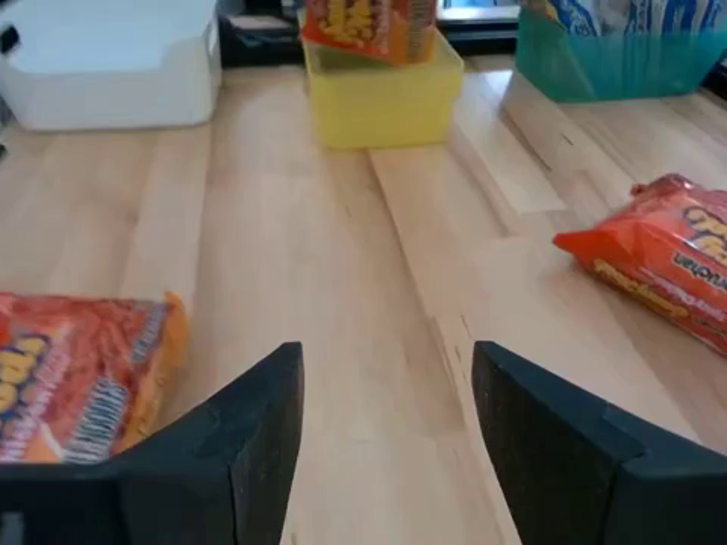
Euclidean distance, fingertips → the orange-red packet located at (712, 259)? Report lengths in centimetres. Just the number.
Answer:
24.9
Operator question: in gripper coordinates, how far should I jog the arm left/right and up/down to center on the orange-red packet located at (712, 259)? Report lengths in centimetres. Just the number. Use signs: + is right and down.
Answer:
18.9, 3.0
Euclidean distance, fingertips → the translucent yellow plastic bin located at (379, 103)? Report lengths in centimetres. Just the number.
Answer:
33.0
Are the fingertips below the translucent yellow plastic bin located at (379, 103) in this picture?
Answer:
yes
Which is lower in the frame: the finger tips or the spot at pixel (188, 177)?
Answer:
the finger tips
